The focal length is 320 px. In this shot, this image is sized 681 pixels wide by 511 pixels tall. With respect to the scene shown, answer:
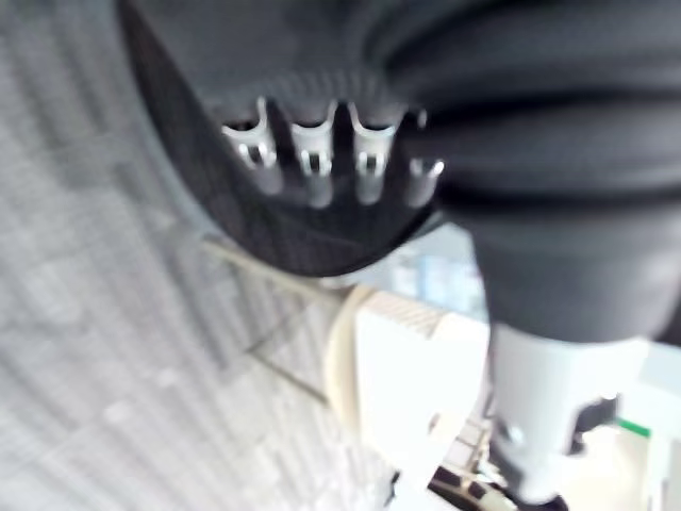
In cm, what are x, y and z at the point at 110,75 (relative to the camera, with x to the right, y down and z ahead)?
(-39.1, -31.0, 52.1)

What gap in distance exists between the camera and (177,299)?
710 millimetres

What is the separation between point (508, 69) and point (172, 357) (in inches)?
33.06

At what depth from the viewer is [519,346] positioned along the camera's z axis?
0.485 ft

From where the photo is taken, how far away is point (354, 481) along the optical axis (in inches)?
65.92

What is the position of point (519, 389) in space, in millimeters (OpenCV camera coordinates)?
(89, 65, 167)

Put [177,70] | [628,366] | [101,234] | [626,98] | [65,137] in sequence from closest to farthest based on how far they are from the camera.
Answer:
1. [626,98]
2. [628,366]
3. [177,70]
4. [65,137]
5. [101,234]

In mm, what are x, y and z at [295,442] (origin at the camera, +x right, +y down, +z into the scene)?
(-198, 650, 1171)

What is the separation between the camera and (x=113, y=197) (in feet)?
1.865

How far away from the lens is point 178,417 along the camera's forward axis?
783 mm

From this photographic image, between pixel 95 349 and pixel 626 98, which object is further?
pixel 95 349

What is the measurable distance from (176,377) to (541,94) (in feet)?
2.859

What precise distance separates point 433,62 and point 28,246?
671 millimetres

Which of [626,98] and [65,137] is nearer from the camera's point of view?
[626,98]

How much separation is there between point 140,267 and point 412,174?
0.653m

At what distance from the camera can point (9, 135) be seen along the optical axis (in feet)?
1.468

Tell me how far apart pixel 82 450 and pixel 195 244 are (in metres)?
0.462

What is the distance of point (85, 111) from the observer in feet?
1.671

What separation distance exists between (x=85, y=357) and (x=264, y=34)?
73.9cm

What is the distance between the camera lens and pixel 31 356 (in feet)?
1.744

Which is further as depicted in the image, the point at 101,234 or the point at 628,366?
the point at 101,234

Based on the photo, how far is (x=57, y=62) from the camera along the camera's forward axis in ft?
1.535

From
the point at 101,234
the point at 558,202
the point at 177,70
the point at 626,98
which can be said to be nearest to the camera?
the point at 626,98
